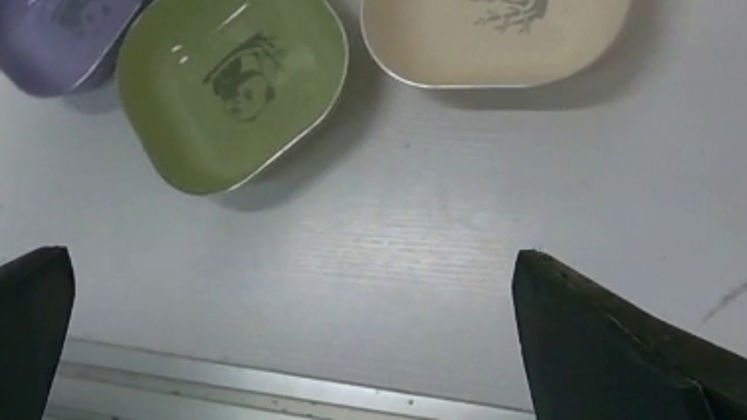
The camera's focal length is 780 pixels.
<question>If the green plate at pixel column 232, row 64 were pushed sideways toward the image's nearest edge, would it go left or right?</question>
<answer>Left</answer>
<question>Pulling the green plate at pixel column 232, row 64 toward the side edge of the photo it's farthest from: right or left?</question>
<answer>Right</answer>
